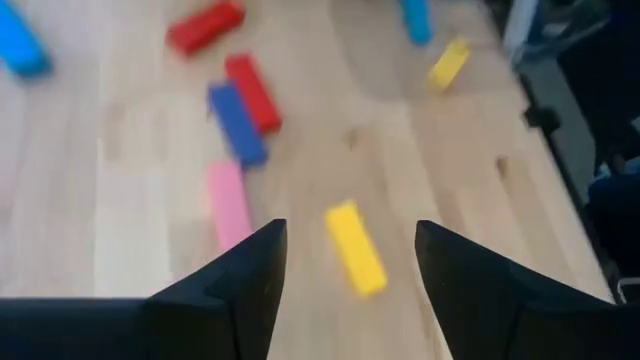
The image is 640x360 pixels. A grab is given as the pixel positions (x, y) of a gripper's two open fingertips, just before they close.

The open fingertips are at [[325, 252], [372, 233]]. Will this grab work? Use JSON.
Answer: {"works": true}

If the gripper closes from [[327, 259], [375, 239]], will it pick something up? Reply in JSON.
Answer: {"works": true}

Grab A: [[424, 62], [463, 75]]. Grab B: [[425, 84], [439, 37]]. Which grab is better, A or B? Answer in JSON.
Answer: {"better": "A", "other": "slips"}

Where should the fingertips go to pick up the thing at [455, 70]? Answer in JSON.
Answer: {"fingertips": [[430, 55], [461, 79]]}

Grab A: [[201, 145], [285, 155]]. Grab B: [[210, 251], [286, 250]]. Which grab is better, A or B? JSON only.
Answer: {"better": "A", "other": "slips"}

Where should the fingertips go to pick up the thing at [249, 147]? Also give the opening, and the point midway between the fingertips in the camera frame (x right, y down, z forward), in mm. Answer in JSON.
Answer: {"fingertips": [[209, 144], [277, 146]], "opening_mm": 56, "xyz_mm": [-65, -32, 272]}

